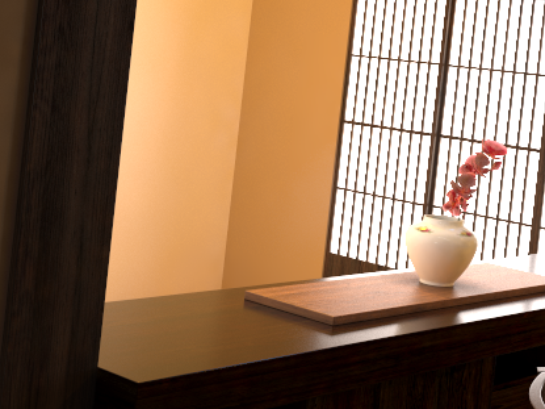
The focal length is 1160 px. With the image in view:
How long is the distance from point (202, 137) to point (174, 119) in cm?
26

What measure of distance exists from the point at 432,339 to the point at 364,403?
22 centimetres

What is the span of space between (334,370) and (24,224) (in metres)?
0.74

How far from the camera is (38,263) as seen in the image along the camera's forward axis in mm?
1909

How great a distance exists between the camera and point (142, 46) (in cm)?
652

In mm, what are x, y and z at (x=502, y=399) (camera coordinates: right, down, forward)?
(560, 472, 2855)

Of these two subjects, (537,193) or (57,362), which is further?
(537,193)

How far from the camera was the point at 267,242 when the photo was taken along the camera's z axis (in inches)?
276

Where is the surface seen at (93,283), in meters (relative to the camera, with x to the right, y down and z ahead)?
(-0.29, 0.13, 2.00)

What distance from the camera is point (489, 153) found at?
308 centimetres

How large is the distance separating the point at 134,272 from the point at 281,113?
4.08 ft

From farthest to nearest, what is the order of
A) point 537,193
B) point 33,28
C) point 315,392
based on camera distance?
point 537,193
point 315,392
point 33,28

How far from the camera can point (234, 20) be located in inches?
275

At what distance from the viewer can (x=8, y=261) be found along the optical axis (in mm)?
1886

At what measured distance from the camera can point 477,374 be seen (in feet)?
9.04

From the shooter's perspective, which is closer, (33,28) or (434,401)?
(33,28)

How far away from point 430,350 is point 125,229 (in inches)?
168

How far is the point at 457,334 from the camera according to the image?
263 centimetres

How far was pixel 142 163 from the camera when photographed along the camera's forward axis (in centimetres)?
668

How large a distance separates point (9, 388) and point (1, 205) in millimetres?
291

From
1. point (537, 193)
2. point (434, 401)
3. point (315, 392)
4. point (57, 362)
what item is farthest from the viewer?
point (537, 193)

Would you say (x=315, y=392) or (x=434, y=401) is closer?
(x=315, y=392)

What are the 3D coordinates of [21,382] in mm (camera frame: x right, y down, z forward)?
(-394, 277, 1927)
